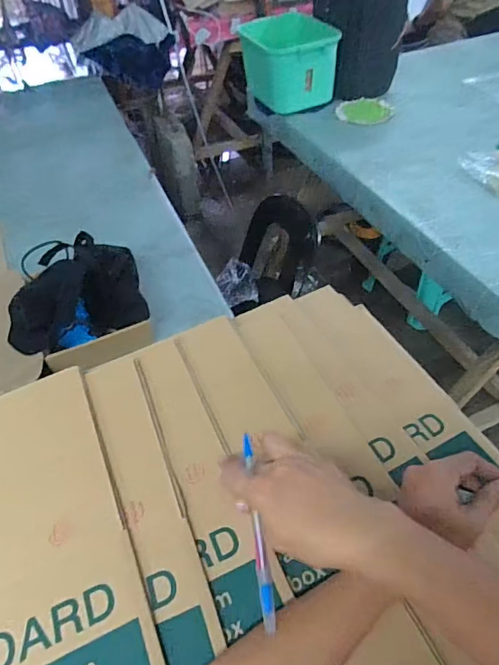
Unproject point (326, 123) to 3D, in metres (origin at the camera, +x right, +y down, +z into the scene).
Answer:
(0.265, -0.716, 1.554)

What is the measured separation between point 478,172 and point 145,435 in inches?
47.06

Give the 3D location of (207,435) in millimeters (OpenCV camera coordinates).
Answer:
(-45, 111, 493)

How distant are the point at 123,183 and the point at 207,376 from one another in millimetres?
1286

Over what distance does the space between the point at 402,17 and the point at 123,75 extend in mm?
1617

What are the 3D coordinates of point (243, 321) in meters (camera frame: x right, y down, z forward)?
(-0.008, -0.015, 0.612)

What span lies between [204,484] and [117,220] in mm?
1164

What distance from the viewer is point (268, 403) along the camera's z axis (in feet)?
1.705

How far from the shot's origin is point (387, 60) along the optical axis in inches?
62.64

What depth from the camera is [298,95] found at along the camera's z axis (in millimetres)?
1599

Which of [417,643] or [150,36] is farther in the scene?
[150,36]

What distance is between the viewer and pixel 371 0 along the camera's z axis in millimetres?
1468

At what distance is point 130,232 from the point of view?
4.555 feet

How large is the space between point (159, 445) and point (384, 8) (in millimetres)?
1630

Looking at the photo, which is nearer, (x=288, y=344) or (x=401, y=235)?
(x=288, y=344)

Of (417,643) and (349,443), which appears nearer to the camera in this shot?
(417,643)

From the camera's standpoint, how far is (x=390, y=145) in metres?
1.460

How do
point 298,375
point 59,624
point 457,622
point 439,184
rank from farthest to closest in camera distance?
point 439,184
point 298,375
point 59,624
point 457,622

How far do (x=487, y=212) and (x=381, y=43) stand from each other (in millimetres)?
798

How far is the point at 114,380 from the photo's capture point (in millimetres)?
534

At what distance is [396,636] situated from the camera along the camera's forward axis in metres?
0.395

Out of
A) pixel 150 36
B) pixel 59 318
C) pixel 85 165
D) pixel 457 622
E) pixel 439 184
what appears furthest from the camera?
pixel 150 36

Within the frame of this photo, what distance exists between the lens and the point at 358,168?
134.5 cm
